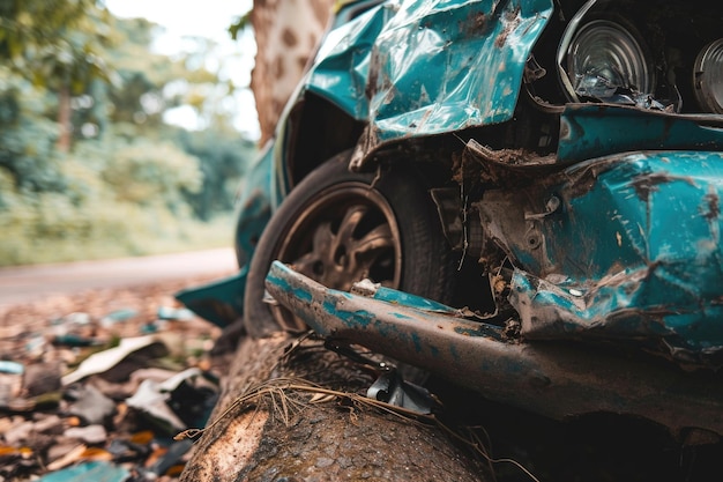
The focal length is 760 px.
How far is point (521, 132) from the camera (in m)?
1.46
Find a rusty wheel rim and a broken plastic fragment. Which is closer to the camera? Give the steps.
Rusty wheel rim: pixel (342, 242), depth ~ 193.5 cm
Broken plastic fragment: pixel (107, 358), depth ~ 252.1 cm
Comparison: 193.5 < 252.1
Closer: rusty wheel rim
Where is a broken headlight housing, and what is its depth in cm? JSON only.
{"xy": [608, 62], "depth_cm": 148.4}
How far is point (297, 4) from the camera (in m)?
3.72
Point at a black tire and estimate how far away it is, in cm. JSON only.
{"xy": [357, 230], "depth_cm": 202.5}
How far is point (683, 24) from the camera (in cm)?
154.2
